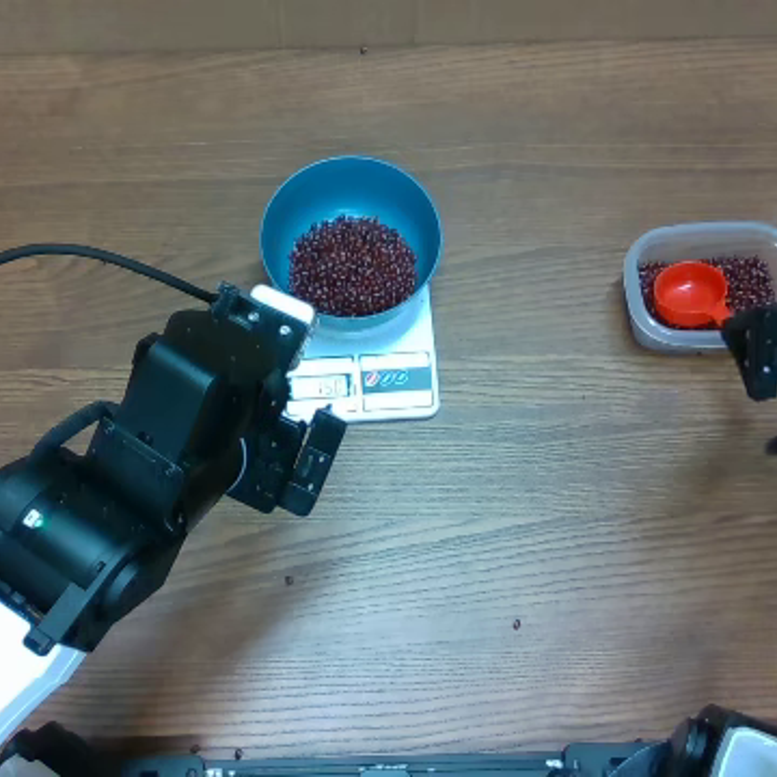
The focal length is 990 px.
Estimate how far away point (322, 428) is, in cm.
60.9
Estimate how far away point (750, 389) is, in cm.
68.9
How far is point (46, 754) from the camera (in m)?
0.677
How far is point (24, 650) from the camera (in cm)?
41.8
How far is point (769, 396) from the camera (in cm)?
69.2
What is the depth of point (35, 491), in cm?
44.3
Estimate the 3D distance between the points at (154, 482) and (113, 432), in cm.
3.1
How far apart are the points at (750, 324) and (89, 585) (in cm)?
48.1
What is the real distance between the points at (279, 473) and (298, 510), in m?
0.039
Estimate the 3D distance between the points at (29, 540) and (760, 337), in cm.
49.8
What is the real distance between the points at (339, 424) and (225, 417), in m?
0.135
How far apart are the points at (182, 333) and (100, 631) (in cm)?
14.6
